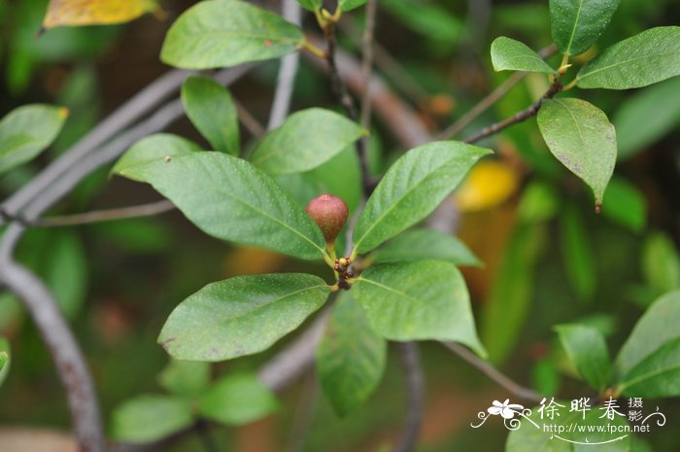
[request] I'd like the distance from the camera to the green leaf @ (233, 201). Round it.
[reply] 26 cm.
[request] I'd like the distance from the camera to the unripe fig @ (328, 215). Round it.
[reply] 28 cm.
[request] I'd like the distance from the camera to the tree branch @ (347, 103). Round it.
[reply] 32 cm.
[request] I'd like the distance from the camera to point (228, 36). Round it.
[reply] 30 cm.
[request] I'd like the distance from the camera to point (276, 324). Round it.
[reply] 26 cm.
